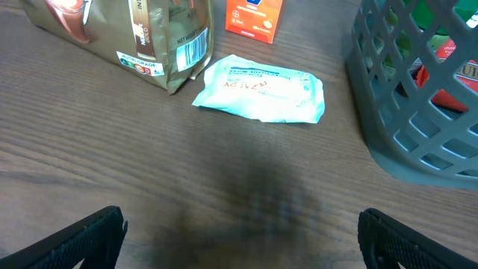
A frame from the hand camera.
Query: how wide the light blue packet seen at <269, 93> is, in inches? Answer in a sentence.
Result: The real-world width of the light blue packet seen at <269, 93> is close to 2.3 inches.
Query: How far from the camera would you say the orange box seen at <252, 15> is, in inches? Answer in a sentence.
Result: The orange box seen at <252, 15> has a depth from the camera of 11.9 inches.
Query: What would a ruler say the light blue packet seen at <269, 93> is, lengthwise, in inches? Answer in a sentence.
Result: Physically, the light blue packet seen at <269, 93> is about 5.0 inches in length.
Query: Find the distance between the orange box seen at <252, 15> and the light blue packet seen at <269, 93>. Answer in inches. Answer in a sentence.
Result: Going straight from the orange box seen at <252, 15> to the light blue packet seen at <269, 93> covers 5.1 inches.
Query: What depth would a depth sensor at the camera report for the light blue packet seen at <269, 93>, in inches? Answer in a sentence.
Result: From the lens, the light blue packet seen at <269, 93> is about 9.2 inches away.
